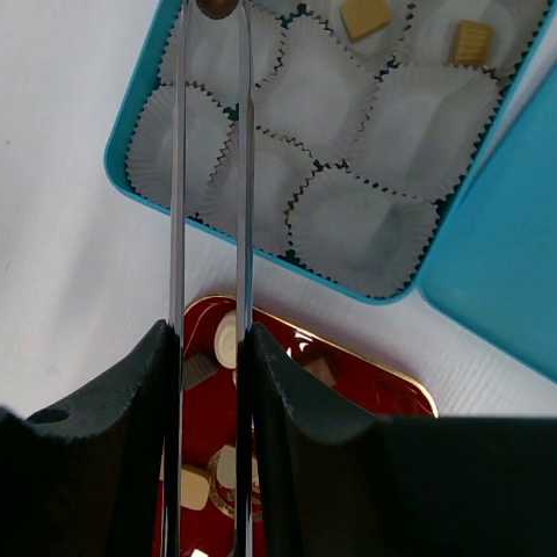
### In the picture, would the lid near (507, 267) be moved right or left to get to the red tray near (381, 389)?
Left

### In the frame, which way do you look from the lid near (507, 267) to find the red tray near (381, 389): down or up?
Down

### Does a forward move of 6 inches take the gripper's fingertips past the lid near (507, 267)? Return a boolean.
True

